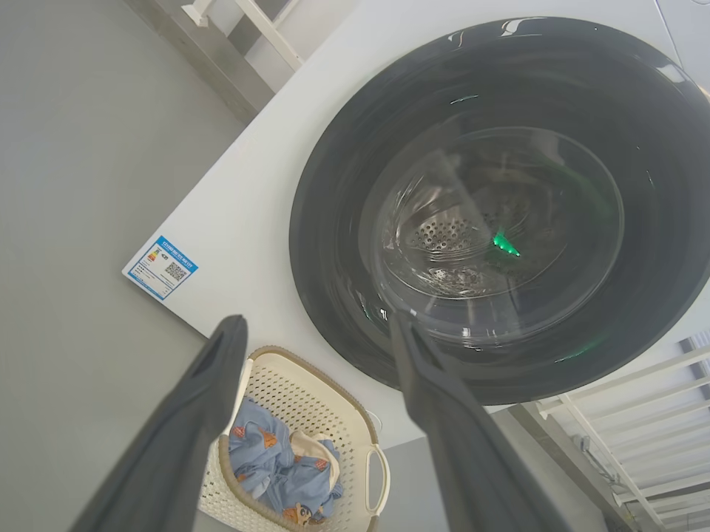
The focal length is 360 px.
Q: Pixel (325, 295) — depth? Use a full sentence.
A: From the viewpoint of this photo, pixel (325, 295) is 468 millimetres away.
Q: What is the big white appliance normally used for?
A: It is normally used for washing clothes.
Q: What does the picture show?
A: A gripper is held near a white front-loading washing machine with a dark round door, beside a cream basket holding blue patterned fabric on a grey floor.
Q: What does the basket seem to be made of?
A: Cream-colored plastic
